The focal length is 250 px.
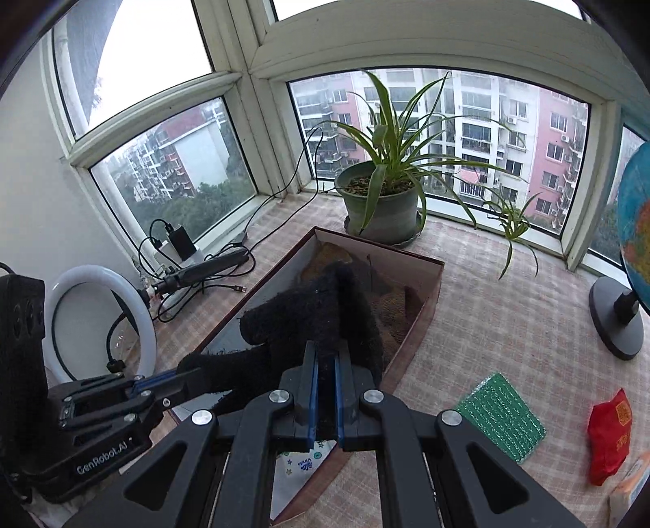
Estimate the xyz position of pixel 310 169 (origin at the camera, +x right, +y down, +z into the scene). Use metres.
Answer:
(-0.039, -0.301, 0.628)

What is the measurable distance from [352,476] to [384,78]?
1.989 feet

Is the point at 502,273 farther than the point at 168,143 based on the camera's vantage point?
No

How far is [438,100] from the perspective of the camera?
31.6 centimetres

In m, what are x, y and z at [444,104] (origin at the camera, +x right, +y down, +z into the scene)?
(0.203, -0.303, 0.316)

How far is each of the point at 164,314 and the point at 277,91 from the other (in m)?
0.550

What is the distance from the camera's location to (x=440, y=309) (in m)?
0.334

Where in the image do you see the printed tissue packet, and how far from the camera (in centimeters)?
[301,463], 20.6 centimeters

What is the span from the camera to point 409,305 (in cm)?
30.3

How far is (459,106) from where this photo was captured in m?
0.304

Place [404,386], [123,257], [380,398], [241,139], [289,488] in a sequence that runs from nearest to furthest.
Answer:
1. [380,398]
2. [289,488]
3. [404,386]
4. [123,257]
5. [241,139]

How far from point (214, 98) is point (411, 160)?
0.464 m

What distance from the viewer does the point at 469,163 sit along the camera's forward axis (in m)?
0.329

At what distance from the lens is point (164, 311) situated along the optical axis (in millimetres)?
421

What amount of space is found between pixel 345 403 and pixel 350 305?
0.161ft

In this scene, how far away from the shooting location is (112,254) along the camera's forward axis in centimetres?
33.9

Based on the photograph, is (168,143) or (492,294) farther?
(168,143)

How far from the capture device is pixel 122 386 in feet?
0.392
